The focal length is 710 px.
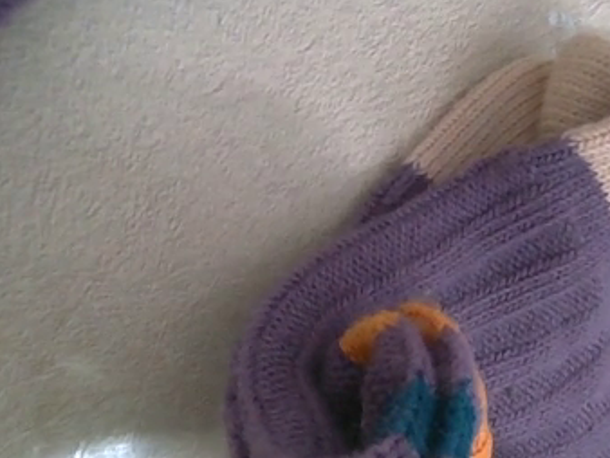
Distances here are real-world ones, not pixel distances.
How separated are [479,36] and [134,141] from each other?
0.059 m

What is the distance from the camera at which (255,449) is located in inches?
2.98

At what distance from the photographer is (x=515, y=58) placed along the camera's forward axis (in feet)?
0.395

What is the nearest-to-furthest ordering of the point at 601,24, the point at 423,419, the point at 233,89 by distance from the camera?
1. the point at 423,419
2. the point at 233,89
3. the point at 601,24

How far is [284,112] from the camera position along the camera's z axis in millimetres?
101

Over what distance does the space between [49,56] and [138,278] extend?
0.098ft

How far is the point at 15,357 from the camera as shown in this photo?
90mm

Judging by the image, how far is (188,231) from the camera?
0.098 meters

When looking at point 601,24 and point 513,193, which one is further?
point 601,24

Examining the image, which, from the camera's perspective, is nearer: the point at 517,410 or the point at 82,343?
the point at 82,343

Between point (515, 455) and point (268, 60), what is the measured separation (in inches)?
3.07

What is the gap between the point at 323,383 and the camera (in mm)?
90

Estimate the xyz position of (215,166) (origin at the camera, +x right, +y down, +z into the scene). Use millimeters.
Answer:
(-12, -8, 98)

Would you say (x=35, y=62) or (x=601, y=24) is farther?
(x=601, y=24)

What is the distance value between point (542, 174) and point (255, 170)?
4.2 centimetres

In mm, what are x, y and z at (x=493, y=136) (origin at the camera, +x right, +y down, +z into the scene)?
(32, -15, 117)

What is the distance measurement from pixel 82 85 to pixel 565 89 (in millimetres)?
74

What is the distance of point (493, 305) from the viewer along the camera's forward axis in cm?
10.7

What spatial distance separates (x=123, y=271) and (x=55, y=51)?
0.094 ft

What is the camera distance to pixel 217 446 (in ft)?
0.360

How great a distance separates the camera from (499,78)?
116mm

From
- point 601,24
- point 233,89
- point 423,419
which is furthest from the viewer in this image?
point 601,24

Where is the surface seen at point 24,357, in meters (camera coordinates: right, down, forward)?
(-0.036, 0.017, 0.091)
